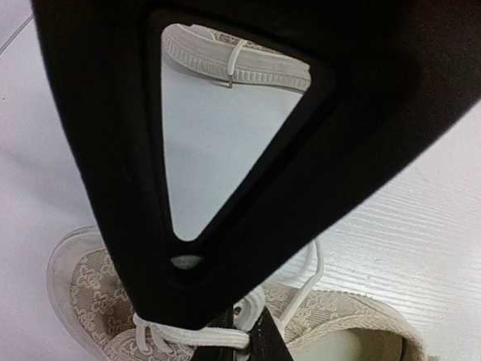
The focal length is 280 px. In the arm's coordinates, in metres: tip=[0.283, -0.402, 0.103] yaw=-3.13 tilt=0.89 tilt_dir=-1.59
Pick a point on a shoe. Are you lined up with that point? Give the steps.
Shoe: pixel (147, 349)
Spot straight below the gripper: (241, 307)
Offset right in the image: about -0.052 m
Offset up in the image: about -0.025 m
Image right, in the arm's axes = (cos(yaw), sin(yaw)) = (cos(-3.13), sin(-3.13)) = (-1.000, -0.012)
Image up, in the arm's axes = (-sin(yaw), cos(yaw)) = (0.012, -1.000)
Move = offset right * image right + offset up * image up = -0.052 * (-1.000, -0.012) + (-0.025) * (0.012, -1.000) = (0.052, 0.026) m
Goal = tip + move = (0.283, -0.402) + (0.052, 0.026) = (0.335, -0.376) m
Distance to move = sqrt(0.052^2 + 0.026^2) = 0.058 m
Lined up (within 0.02 m)? 0.058 >= 0.02, so no
